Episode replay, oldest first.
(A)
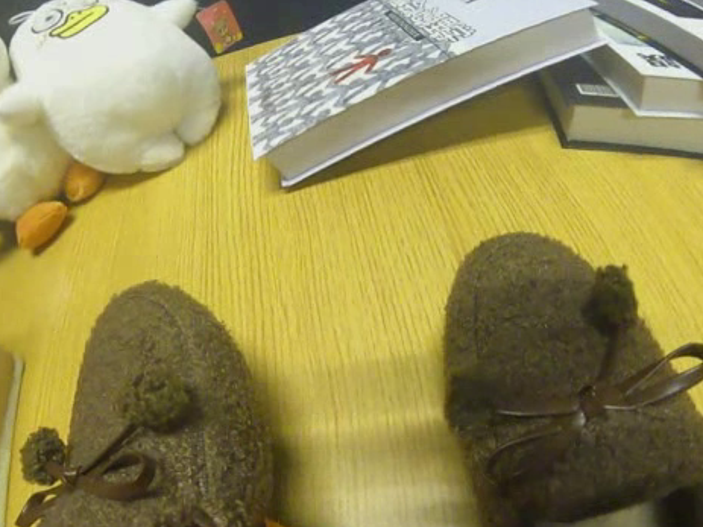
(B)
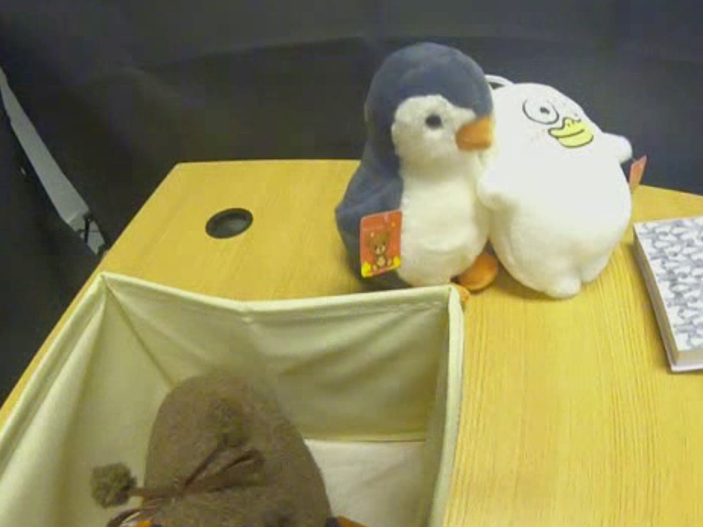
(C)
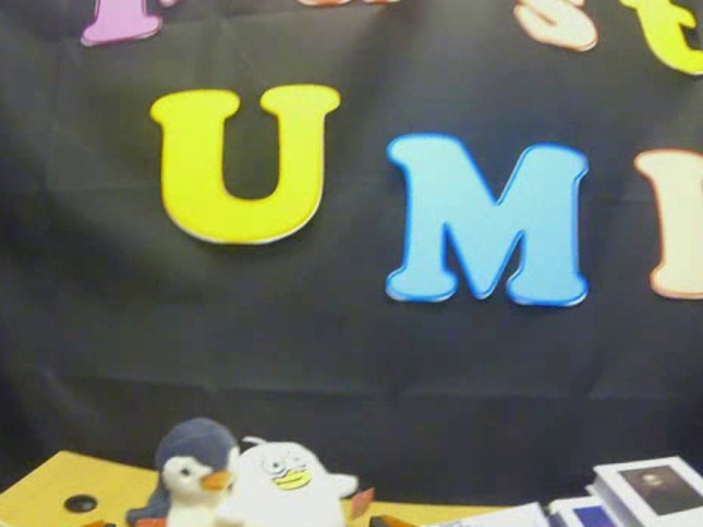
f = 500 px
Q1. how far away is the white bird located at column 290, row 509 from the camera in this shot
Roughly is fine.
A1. roughly 0.52 m

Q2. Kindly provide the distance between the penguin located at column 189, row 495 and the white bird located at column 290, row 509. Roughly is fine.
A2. roughly 0.12 m

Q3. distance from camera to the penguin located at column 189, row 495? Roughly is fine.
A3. roughly 0.49 m

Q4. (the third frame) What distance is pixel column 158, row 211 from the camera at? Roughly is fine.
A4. roughly 0.88 m

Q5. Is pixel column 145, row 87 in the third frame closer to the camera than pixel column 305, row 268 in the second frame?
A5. no

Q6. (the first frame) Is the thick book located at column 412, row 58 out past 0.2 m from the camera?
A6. yes

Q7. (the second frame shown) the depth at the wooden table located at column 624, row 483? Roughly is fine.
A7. roughly 0.29 m

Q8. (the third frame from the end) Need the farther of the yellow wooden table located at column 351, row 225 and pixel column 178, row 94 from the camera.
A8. pixel column 178, row 94

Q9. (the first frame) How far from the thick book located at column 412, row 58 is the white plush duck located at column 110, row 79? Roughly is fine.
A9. roughly 0.22 m

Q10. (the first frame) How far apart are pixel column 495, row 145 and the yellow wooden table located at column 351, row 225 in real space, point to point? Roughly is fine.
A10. roughly 0.12 m

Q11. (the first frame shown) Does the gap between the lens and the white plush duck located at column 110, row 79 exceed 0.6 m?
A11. no

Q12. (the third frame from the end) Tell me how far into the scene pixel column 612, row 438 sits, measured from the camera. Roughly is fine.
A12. roughly 0.11 m

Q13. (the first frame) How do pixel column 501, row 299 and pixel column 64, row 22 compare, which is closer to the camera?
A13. pixel column 501, row 299

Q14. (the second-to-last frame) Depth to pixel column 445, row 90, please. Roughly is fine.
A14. roughly 0.33 m

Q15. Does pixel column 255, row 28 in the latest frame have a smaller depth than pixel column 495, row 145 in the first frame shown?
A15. no

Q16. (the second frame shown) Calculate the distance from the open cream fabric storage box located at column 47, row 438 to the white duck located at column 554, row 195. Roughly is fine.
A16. roughly 0.40 m

